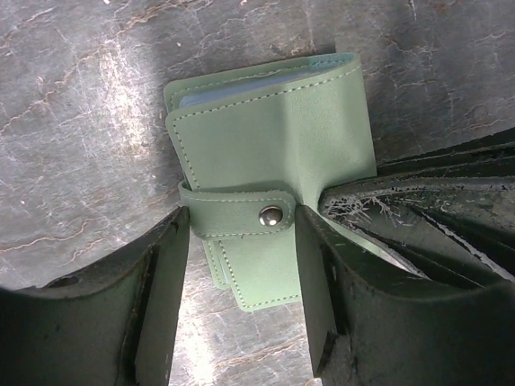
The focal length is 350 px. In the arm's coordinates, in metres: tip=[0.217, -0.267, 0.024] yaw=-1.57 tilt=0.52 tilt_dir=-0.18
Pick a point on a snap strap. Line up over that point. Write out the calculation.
Snap strap: at (232, 213)
Going straight down, the gripper lands at: (241, 217)
Offset right in the picture ≈ -0.004 m
Offset up in the picture ≈ 0.005 m
Picture right, in the arm's axes = (cos(yaw), sin(yaw)) = (cos(-1.57), sin(-1.57)) = (0.001, -1.000)
Picture up, in the arm's axes = (-sin(yaw), cos(yaw)) = (1.000, 0.001)
Move = offset right · picture right + offset up · picture up = -0.004 · (0.001, -1.000) + 0.005 · (1.000, 0.001) = (0.005, 0.004) m
New position = tip + move = (0.217, -0.267) + (0.005, 0.004) = (0.222, -0.263) m
Length of the move = √(0.005² + 0.004²) = 0.006 m
Lined up to begin with (within 0.02 m)? 0.006 < 0.02, so yes
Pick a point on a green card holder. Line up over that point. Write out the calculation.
Green card holder: at (268, 143)
Going straight down, the gripper lands at: (241, 217)
Offset right in the picture ≈ 0.009 m
Offset up in the picture ≈ 0.034 m
Picture right, in the arm's axes = (cos(yaw), sin(yaw)) = (cos(-1.57), sin(-1.57)) = (0.001, -1.000)
Picture up, in the arm's axes = (-sin(yaw), cos(yaw)) = (1.000, 0.001)
Move = offset right · picture right + offset up · picture up = 0.009 · (0.001, -1.000) + 0.034 · (1.000, 0.001) = (0.034, -0.009) m
New position = tip + move = (0.217, -0.267) + (0.034, -0.009) = (0.251, -0.276) m
Length of the move = √(0.034² + (-0.009)²) = 0.035 m
Lined up to begin with (within 0.02 m)? 0.035 ≥ 0.02, so no
